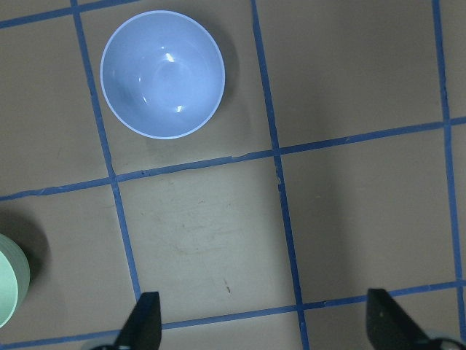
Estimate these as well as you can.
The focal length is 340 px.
forward end effector travel left to the green bowl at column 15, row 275	27cm
the green bowl left or right of hand	Left
